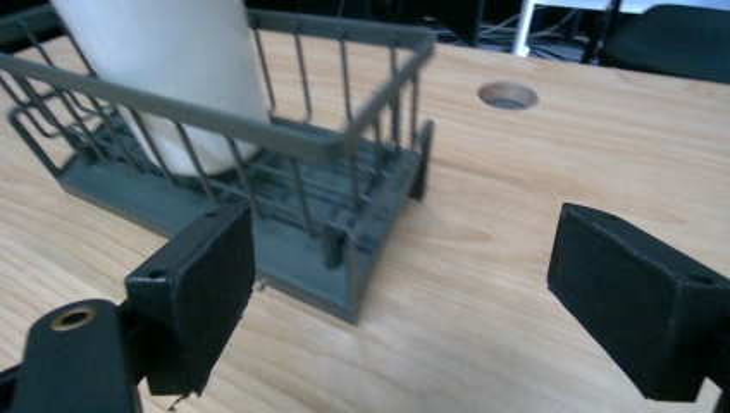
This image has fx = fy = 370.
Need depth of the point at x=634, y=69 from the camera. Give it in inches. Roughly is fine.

about 29 in

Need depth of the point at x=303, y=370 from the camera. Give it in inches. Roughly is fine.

about 6 in

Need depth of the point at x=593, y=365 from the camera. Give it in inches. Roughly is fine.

about 6 in

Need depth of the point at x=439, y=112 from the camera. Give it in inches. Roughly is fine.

about 12 in

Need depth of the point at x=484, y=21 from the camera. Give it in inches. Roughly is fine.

about 74 in

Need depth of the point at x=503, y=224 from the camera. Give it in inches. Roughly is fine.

about 9 in

